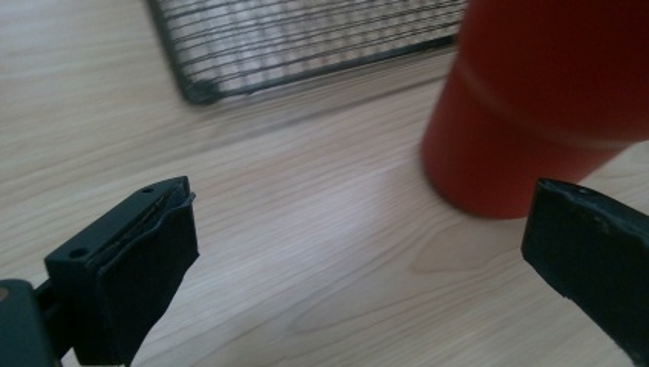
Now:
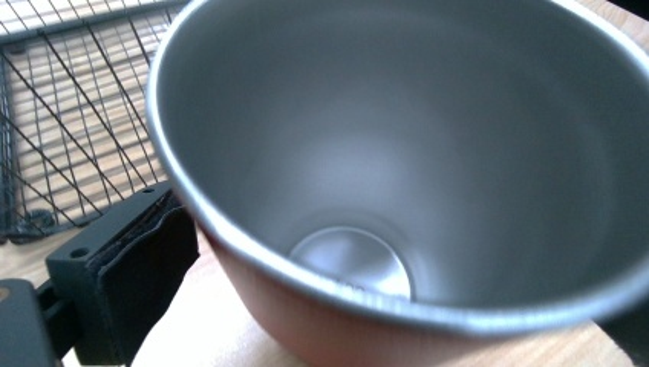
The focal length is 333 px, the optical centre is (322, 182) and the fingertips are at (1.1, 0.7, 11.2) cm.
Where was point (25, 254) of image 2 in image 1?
[197, 113]
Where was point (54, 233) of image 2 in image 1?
[219, 99]
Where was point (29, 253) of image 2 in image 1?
[200, 113]
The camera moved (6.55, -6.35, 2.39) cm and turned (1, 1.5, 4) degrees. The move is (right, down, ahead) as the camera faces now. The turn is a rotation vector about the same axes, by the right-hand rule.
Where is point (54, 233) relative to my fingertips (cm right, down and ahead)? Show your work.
Match in image 1: (219, 99)
Lens distortion: small
Without the rotation = (219, 99) rotated by (-1, -1.5, -4) degrees = (204, 112)
Disparity in x = 204 − 54 = 150 px
Pixels from centre = 204 − 322 = -118 px
Depth = (focal length × move right − pixels from centre × move ahead) / disparity = (333 × 6.55 − (-118) × 2.39) / 150 = (2181.15 − (-282.02)) / 150 = 2463.17 / 150 = 16.4 cm
Right of the camera ≈ -13.4 cm
Down from the camera ≈ 2.5 cm
Offset = (right, down, depth) − fingertips = (-13.4, 2.5, 16.4) − (1.1, 0.7, 11.2) = (-14.5, 1.8, 5.2) cm
Between the fingers? no
